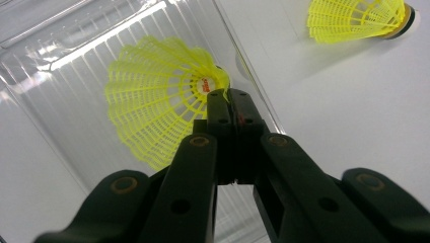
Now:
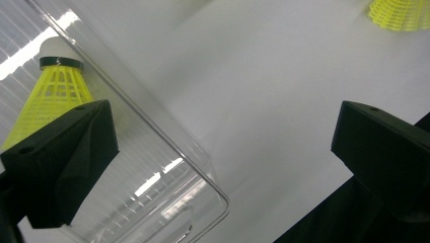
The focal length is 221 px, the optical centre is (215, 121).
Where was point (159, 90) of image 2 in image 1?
hidden
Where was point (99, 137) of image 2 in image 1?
on the gripper
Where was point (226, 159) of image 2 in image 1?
hidden
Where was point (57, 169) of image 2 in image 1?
on the gripper
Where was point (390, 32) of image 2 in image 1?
out of view
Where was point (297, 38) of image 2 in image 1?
[407, 110]
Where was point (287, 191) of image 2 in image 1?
out of view
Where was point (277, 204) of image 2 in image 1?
out of view
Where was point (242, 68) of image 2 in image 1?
[350, 130]
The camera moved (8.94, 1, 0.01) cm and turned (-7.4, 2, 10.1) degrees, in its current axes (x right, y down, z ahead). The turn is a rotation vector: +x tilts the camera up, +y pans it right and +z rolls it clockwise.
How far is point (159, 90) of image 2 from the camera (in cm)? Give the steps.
Match in image 1: hidden, so can't triangulate
Estimated depth ≈ 19.5 cm
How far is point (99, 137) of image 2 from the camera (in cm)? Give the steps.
Match in image 1: it moves with the camera, so can't triangulate
Estimated depth ≈ 7.7 cm
